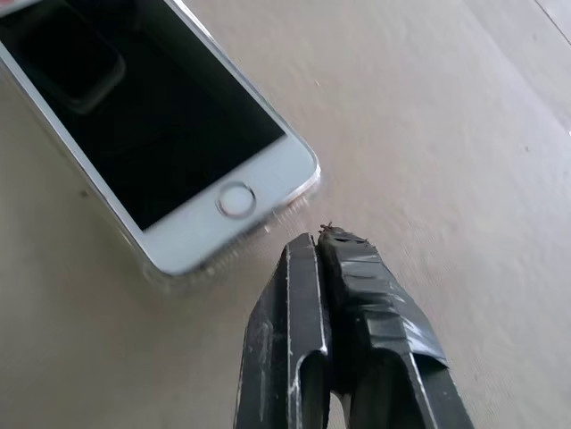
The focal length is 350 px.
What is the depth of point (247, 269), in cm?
10.5
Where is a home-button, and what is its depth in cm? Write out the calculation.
Pixel: (237, 198)
Opposite edges: (222, 192), (251, 210)
Apparent size = sqrt((251 - 222)**2 + (210 - 192)**2) = 34 px
Actual size ~ 1.0 cm
Depth = focal length * actual size / apparent size = 350 * 1.0 / 34 = 10.3 cm
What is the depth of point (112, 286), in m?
0.099
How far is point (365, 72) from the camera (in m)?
0.144
